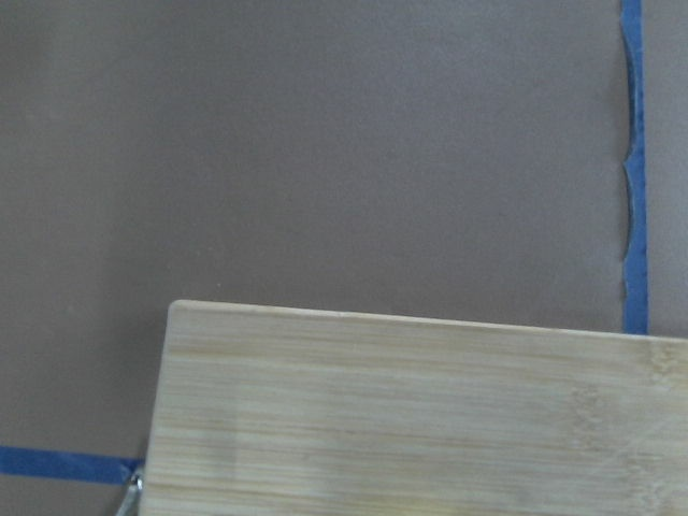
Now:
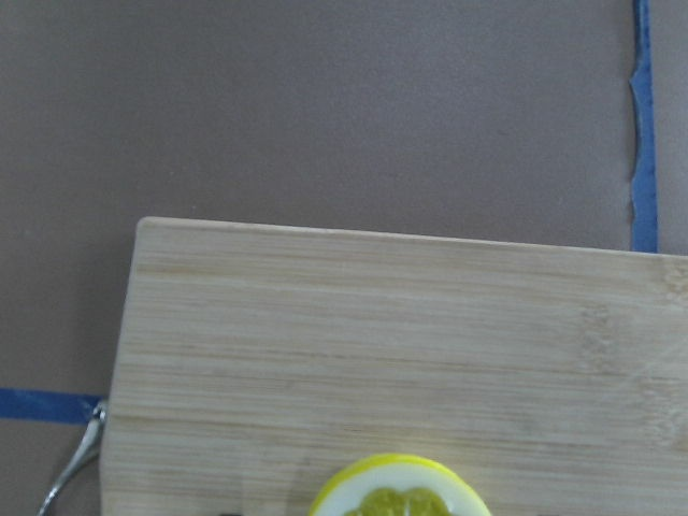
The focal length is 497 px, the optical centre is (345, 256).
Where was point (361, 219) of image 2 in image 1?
[371, 297]
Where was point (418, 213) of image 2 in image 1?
[424, 291]
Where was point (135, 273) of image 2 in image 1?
[168, 353]
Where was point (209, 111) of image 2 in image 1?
[233, 194]
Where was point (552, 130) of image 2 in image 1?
[549, 212]
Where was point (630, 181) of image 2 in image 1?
[622, 261]
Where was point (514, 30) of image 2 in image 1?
[515, 116]
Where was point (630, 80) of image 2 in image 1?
[624, 163]
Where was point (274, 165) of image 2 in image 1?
[292, 245]
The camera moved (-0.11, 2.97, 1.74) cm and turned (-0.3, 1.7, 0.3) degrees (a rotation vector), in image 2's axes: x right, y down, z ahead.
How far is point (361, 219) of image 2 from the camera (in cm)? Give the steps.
Same point in image 1: (371, 297)
Lens distortion: small
With the camera's turn undone = (371, 297) rotated by (0.3, -1.7, -0.3) degrees = (356, 294)
Parallax in y = 294 − 219 = 75 px
Pixels from centre = 294 − 256 = 38 px
Depth = (focal length × move down − pixels from centre × move ahead) ÷ parallax = (497 × 2.97 − 38 × 1.74) ÷ 75 = (1476.09 − 66.12) ÷ 75 = 1409.97 ÷ 75 = 18.8 cm
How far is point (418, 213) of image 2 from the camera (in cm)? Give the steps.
Same point in image 1: (424, 291)
Lens distortion: small
With the camera's turn undone = (424, 291) rotated by (0.3, -1.7, -0.3) degrees = (409, 288)
Parallax in y = 288 − 213 = 75 px
Pixels from centre = 288 − 256 = 32 px
Depth = (focal length × move down − pixels from centre × move ahead) ÷ parallax = (497 × 2.97 − 32 × 1.74) ÷ 75 = (1476.09 − 55.68) ÷ 75 = 1420.41 ÷ 75 = 18.9 cm
